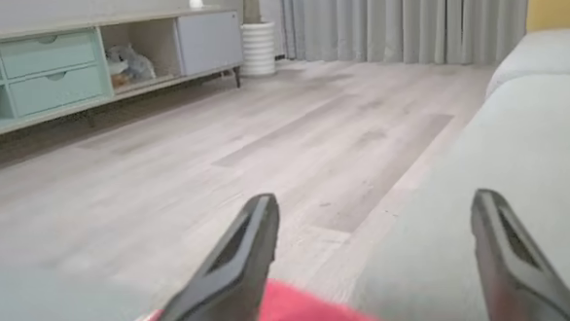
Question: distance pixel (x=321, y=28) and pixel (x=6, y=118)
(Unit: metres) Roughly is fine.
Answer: 2.44 metres

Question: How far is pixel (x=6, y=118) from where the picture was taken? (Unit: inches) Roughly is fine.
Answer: 81 inches

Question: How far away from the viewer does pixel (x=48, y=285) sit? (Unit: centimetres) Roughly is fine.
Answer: 52 centimetres

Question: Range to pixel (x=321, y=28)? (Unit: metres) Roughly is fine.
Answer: 3.88 metres

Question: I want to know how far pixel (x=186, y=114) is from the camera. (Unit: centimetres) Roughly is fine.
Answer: 264 centimetres

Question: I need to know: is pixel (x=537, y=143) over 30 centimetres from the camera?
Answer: yes

